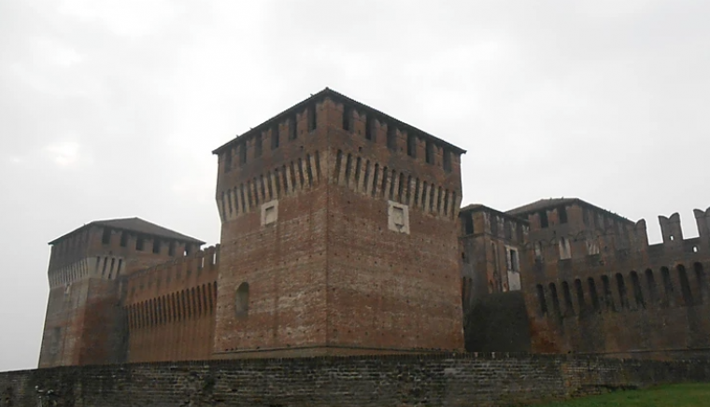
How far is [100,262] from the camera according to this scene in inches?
1406

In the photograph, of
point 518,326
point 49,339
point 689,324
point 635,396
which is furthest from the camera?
point 49,339

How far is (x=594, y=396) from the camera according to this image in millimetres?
14727

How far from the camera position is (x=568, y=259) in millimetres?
25188

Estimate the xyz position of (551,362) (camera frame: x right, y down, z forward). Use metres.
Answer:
(4.89, 3.96, 14.12)

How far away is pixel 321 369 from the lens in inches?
449

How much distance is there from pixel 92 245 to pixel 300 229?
21562 mm

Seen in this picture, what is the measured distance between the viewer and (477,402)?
1228 centimetres

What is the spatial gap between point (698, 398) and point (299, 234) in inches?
483

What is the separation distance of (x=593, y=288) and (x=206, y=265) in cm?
1851

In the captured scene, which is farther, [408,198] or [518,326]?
[518,326]

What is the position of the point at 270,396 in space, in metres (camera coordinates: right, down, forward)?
(-1.71, 3.90, 11.48)

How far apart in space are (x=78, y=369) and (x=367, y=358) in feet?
29.3

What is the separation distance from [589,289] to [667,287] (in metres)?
3.02

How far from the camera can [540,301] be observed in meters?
25.5

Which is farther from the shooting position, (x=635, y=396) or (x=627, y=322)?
(x=627, y=322)

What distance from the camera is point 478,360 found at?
12.6 metres

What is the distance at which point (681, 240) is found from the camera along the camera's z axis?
22.1m

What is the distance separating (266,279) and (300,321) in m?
2.70

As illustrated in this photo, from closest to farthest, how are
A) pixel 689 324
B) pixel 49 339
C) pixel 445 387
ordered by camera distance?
pixel 445 387, pixel 689 324, pixel 49 339

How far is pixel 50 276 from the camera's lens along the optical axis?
131ft

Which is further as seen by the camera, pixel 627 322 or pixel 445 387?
pixel 627 322

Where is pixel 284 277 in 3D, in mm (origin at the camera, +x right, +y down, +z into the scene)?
(-2435, 2565, 19609)
